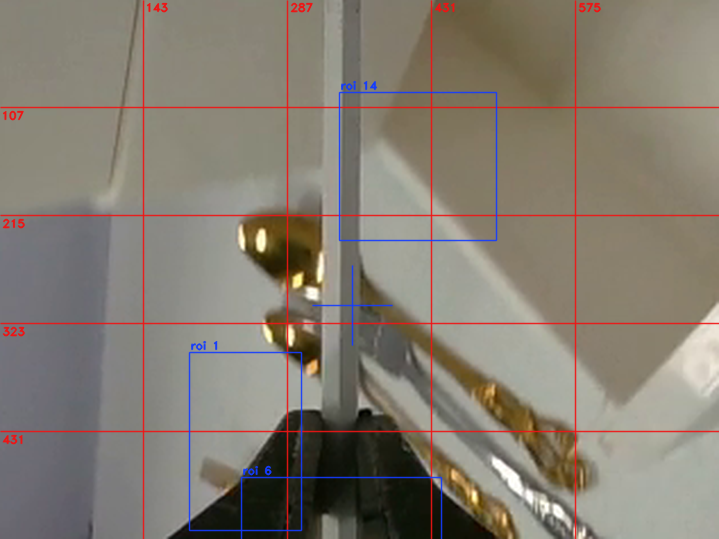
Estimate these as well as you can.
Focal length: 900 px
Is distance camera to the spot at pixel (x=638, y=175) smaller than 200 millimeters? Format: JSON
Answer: {"result": false}
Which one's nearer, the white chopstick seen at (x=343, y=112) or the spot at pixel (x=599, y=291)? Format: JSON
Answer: {"result": "white chopstick seen at (x=343, y=112)"}
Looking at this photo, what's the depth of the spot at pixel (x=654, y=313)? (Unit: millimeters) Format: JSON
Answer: {"result_mm": 226}
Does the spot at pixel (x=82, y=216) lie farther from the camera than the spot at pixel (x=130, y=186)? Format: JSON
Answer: {"result": true}
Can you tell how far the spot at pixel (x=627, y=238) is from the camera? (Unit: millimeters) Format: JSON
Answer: {"result_mm": 248}
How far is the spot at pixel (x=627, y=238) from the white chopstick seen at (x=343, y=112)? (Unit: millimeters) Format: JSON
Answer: {"result_mm": 124}
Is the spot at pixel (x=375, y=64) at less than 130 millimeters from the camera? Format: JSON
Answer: {"result": false}
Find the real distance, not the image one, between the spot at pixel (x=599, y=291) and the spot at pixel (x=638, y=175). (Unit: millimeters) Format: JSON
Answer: {"result_mm": 59}
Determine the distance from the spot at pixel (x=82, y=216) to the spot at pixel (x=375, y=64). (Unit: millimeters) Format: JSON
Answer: {"result_mm": 486}
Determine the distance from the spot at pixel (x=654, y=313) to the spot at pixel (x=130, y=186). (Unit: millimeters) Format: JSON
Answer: {"result_mm": 133}
